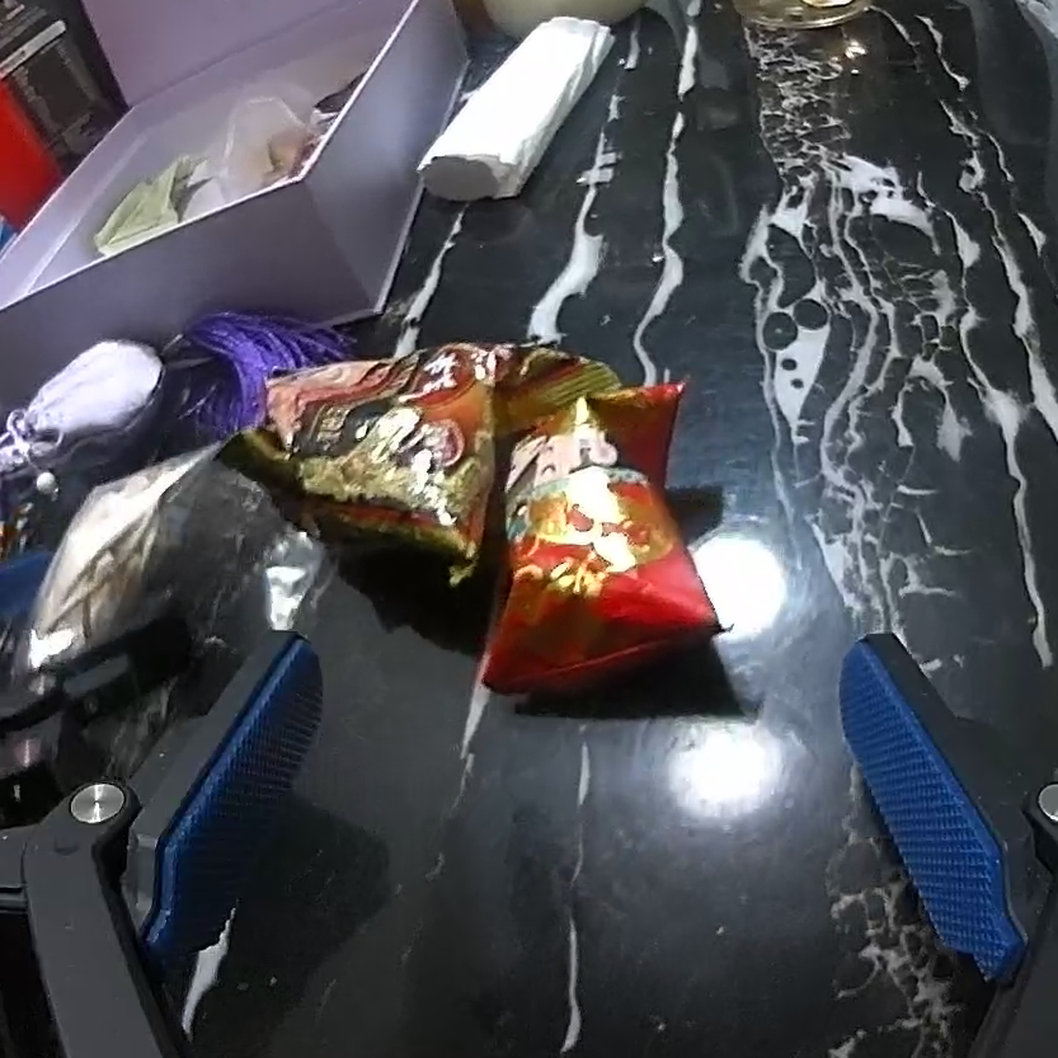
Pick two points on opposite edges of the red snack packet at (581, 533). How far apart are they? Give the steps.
True size ~ 5.2 cm
Opposite edges: (561, 409), (604, 675)
Size in the image = sqrt((604 - 561)**2 + (675 - 409)**2) = 269 px
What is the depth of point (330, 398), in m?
0.168
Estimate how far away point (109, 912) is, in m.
0.055
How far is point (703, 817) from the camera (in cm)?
12.9
